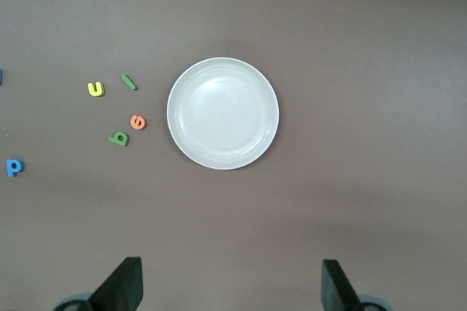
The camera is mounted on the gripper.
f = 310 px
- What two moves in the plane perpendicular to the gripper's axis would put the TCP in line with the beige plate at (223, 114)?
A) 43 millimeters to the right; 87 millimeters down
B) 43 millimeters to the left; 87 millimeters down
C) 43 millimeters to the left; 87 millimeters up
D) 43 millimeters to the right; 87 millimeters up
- C) 43 millimeters to the left; 87 millimeters up
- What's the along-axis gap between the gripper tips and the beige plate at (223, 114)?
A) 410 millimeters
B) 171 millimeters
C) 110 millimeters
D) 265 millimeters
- A) 410 millimeters
